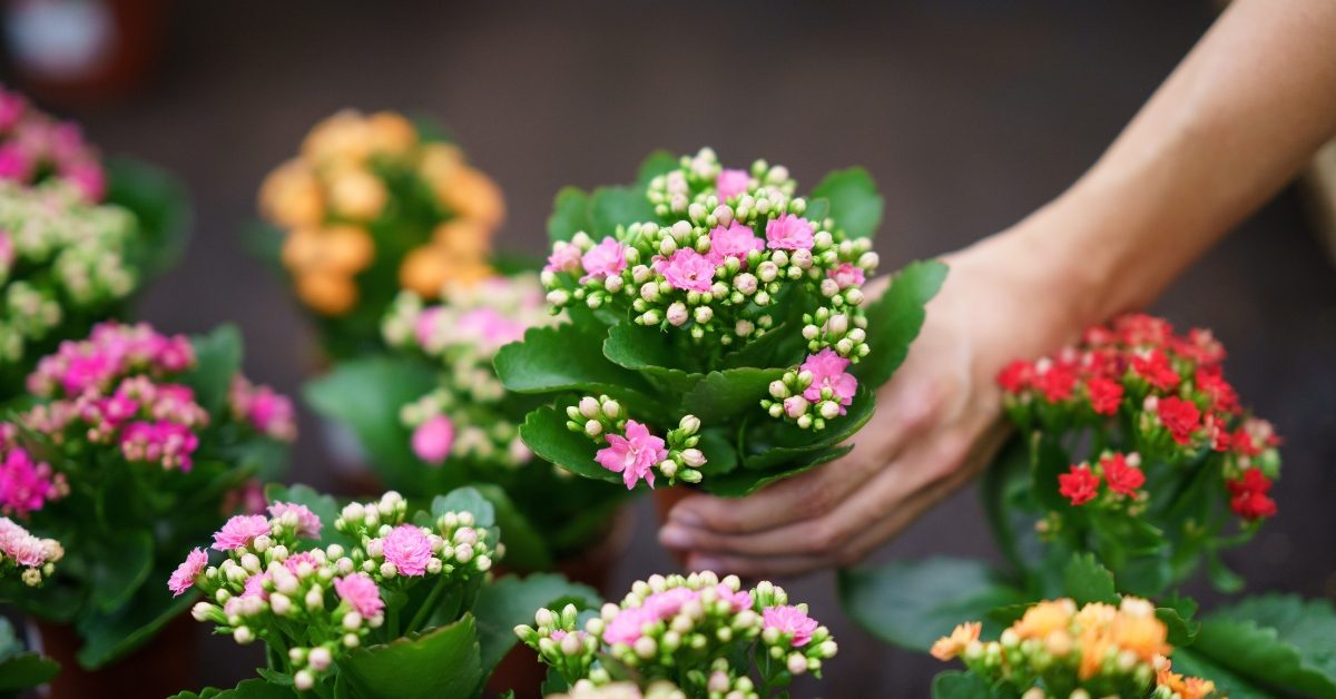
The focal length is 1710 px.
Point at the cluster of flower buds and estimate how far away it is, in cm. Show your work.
Pixel: (724, 266)
Edges: (553, 247), (874, 272)
Size in the image = sqrt((874 - 553)^2 + (272 - 247)^2) = 322 px
True size ≈ 12.2 cm
Distance from the camera = focal length * true size / size in the image = 1710 * 12.2 / 322 = 64.8 cm
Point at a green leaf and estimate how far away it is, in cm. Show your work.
Pixel: (923, 598)
Edges: (841, 603), (1023, 592)
Size in the image = sqrt((1023 - 841)^2 + (603 - 592)^2) = 182 px
True size ≈ 8.3 cm
Distance from the camera = focal length * true size / size in the image = 1710 * 8.3 / 182 = 78.0 cm
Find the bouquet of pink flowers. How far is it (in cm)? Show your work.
Pixel: (713, 325)
Edges: (508, 385), (941, 265)
Size in the image = sqrt((941 - 508)^2 + (385 - 265)^2) = 449 px
True size ≈ 17.3 cm
Distance from the camera = focal length * true size / size in the image = 1710 * 17.3 / 449 = 65.9 cm
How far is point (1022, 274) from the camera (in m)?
0.778
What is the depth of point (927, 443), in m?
0.746
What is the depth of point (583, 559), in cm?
86.9
